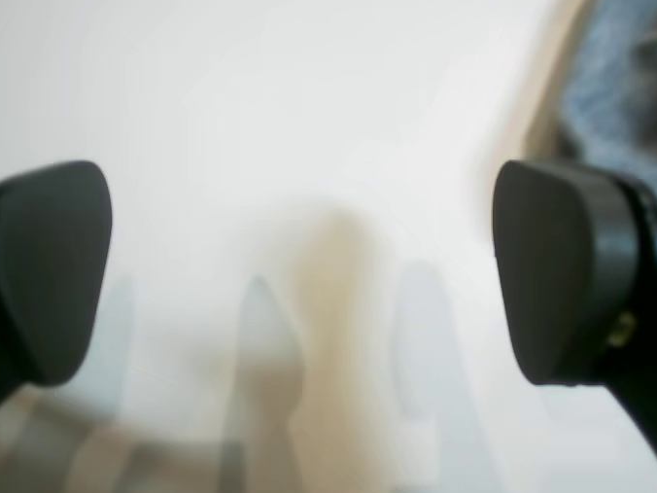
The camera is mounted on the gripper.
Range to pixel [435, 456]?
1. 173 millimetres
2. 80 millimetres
1

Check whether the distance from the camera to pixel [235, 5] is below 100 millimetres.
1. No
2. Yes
1

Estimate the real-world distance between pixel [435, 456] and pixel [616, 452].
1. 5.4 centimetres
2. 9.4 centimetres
1

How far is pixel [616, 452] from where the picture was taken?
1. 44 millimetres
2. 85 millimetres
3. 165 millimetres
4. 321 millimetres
3

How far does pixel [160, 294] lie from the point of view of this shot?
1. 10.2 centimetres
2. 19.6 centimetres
2

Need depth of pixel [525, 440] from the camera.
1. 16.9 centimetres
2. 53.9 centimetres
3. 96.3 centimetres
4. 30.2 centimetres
1

